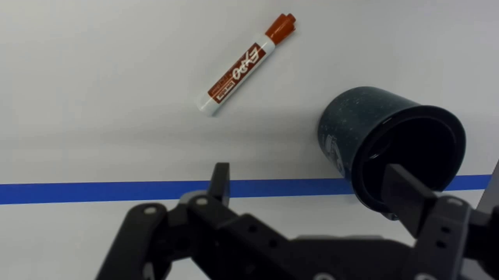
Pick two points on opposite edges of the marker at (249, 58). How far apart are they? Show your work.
Real size ≈ 12.0 cm
Edge pixels: (200, 110), (292, 15)
Size in the image = √((292 - 200)² + (110 - 15)²) = 132 px
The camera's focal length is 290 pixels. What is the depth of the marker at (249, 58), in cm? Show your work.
Distance from the camera = focal length × real size / size in the image = 290 × 12.0 / 132 = 26.4 cm
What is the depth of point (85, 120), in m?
0.271
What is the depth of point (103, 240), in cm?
32.7
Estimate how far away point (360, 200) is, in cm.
24.6
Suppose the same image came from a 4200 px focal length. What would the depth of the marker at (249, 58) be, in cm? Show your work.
Distance from the camera = focal length × real size / size in the image = 4200 × 12.0 / 132 = 381.8 cm
